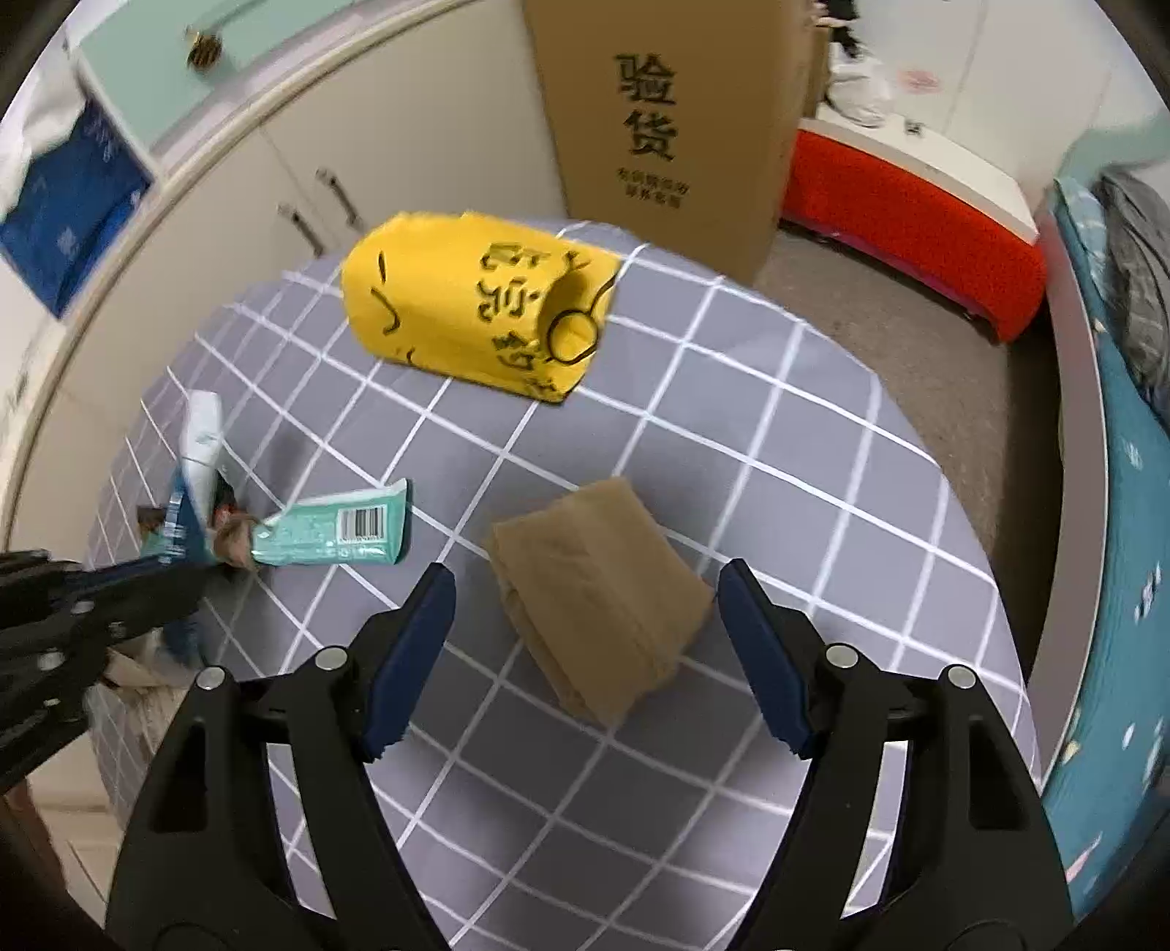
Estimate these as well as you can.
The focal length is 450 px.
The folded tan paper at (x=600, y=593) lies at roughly 11.7 cm from the camera.
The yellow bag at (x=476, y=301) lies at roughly 12.5 cm from the camera.
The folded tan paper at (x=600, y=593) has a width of 5.0 cm.
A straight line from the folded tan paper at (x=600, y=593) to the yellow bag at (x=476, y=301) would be 9.0 cm long.
